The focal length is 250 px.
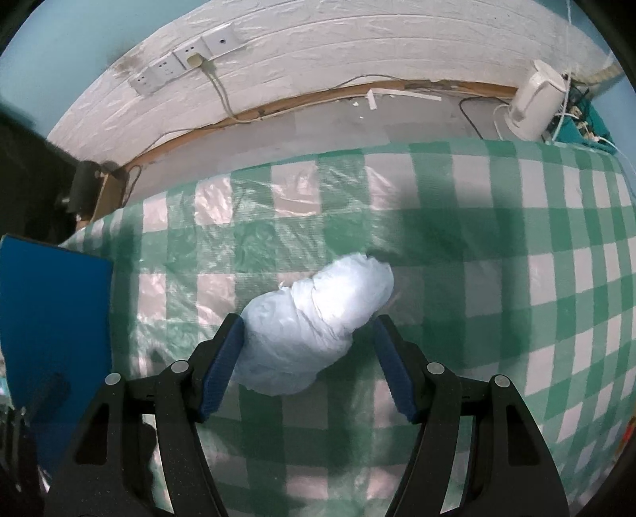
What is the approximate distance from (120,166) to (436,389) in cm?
115.2

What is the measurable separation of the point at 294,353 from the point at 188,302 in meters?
0.092

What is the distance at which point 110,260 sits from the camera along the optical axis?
169mm

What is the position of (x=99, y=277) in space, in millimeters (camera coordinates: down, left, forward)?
(17, 176, 152)

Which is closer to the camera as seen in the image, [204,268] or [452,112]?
[204,268]

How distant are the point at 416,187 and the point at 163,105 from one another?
2.533 ft

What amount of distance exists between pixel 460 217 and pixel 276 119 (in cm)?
66.8

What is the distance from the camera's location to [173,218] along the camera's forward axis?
0.544 ft

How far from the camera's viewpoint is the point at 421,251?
0.135 metres

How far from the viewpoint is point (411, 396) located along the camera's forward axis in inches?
2.55

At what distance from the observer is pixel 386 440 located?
0.122m

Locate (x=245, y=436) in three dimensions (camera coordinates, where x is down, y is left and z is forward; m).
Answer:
(0.127, 0.044, 0.136)

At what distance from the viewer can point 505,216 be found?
12.4cm

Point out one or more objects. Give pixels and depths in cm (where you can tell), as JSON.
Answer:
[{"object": "white kettle", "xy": [534, 99]}, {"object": "green checked tablecloth", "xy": [496, 278], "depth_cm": 12.5}]

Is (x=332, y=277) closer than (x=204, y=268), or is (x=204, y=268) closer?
(x=332, y=277)

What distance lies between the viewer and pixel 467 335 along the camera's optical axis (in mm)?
125

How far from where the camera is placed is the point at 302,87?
1.892ft

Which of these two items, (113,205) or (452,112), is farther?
(113,205)
